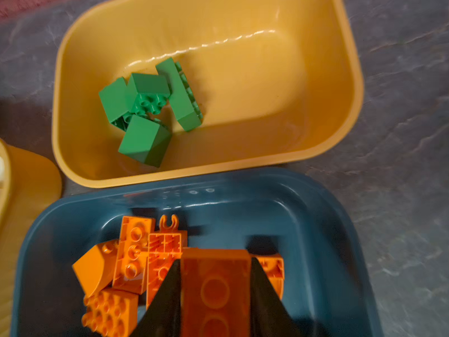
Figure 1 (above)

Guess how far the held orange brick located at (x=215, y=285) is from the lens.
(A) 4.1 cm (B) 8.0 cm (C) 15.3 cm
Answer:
B
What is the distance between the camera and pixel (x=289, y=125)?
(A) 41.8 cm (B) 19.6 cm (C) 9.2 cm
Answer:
B
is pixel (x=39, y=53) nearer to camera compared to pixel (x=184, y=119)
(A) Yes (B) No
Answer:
B
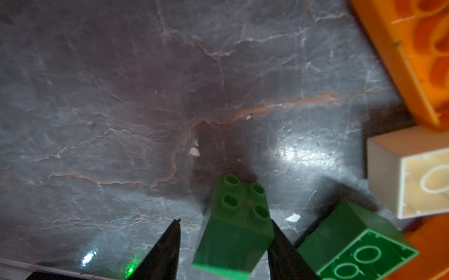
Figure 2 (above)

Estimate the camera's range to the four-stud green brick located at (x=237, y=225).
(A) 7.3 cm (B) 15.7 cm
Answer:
A
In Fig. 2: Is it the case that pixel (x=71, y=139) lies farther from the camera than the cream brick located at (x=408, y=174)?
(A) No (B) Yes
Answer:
B
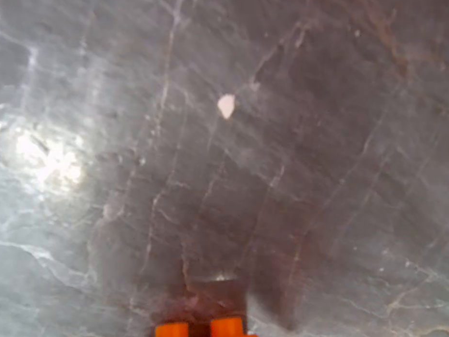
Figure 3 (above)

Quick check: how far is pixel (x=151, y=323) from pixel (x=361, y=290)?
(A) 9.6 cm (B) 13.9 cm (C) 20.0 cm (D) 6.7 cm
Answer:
D
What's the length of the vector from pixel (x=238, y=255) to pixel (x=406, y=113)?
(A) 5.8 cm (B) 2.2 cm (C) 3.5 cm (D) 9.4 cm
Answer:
A
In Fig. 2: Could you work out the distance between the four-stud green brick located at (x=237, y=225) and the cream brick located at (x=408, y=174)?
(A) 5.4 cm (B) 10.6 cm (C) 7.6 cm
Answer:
C
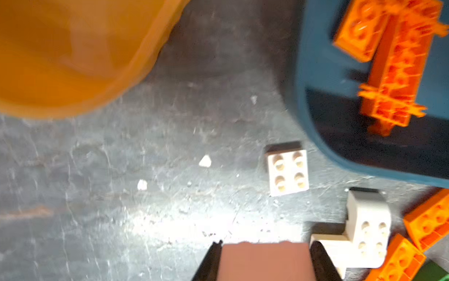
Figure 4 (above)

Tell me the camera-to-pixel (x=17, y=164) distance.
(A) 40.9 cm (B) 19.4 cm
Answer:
B
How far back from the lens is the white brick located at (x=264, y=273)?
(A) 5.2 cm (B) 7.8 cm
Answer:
B
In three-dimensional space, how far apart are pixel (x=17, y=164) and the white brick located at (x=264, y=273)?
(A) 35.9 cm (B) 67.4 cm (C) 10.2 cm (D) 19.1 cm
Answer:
D
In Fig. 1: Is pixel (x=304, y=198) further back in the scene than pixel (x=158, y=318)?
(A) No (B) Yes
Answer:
B
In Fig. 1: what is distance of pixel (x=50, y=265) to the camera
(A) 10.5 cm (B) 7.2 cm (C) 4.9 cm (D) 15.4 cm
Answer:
D
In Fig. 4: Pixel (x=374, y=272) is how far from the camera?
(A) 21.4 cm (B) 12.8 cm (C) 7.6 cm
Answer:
A
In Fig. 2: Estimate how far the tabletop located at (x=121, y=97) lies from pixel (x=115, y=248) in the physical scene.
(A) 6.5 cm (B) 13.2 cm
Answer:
B
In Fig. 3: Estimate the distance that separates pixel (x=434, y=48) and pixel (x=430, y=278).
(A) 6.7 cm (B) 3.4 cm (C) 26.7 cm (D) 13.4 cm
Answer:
A
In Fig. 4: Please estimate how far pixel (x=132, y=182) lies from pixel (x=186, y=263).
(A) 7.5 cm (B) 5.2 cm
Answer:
A
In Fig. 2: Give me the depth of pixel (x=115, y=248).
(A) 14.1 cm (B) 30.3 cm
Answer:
A
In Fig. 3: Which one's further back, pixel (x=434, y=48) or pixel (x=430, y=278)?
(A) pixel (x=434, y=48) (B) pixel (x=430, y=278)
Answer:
B
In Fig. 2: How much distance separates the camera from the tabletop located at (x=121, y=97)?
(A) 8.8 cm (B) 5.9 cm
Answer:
A
